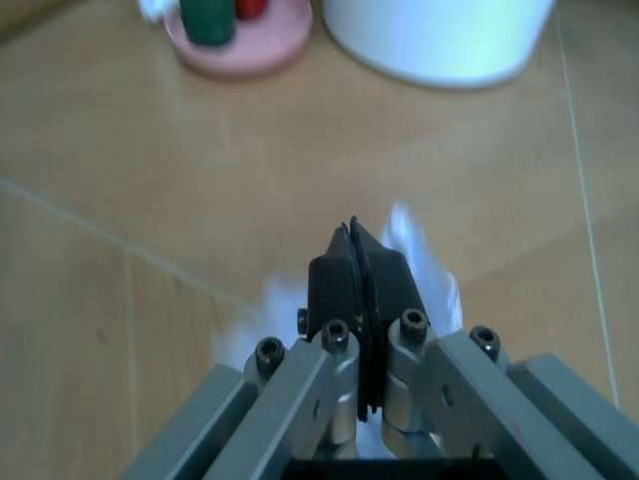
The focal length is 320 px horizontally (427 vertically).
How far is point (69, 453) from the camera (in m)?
0.213
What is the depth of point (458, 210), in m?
0.331
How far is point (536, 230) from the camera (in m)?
0.319
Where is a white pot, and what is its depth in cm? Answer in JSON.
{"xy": [451, 44], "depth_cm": 41.2}
